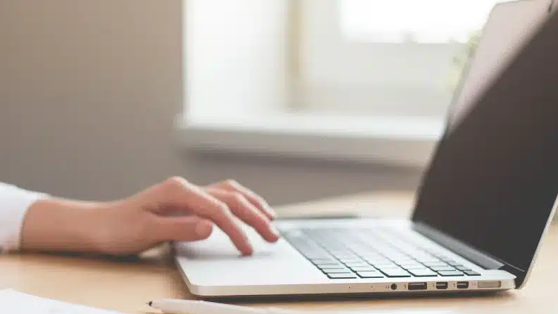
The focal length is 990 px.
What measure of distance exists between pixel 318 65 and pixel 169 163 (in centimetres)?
34

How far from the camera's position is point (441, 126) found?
5.20 ft

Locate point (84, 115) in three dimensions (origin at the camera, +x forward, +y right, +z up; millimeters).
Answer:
(1799, -354, 75)

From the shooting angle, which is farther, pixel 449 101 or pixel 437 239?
pixel 449 101

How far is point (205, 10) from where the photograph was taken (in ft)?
5.65

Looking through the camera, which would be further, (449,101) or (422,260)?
(449,101)

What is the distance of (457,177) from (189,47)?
75 cm

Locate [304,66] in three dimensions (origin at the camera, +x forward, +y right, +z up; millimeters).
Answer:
(1865, 47, 169)

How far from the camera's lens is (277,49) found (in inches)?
73.2

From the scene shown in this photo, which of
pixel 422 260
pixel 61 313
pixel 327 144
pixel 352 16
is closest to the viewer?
pixel 61 313

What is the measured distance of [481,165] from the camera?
0.99 m

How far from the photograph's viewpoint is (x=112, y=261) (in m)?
0.94

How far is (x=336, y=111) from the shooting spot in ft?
6.00

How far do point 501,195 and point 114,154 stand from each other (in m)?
1.01

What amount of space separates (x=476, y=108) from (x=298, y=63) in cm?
82

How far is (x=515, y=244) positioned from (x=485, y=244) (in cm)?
6

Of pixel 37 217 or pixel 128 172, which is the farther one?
pixel 128 172

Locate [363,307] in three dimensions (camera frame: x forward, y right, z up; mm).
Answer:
(736, 63, -112)

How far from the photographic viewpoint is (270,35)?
72.8 inches

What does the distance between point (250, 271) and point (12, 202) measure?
339 millimetres

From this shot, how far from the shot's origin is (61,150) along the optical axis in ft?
6.01

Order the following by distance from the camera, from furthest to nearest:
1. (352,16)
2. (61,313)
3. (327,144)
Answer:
(352,16)
(327,144)
(61,313)

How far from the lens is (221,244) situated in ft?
3.15
